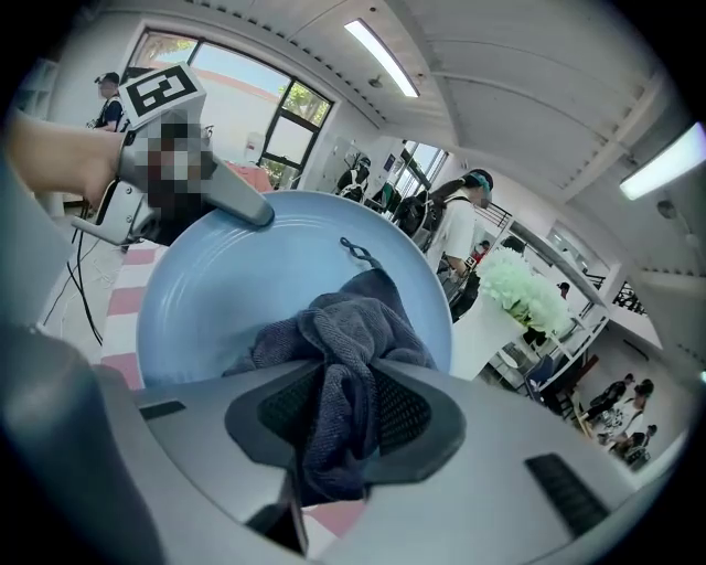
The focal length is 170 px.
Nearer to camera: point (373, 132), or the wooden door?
not in view
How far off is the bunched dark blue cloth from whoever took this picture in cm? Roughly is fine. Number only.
10
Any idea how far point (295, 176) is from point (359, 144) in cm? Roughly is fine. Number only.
152
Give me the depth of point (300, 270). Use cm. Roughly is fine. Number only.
16
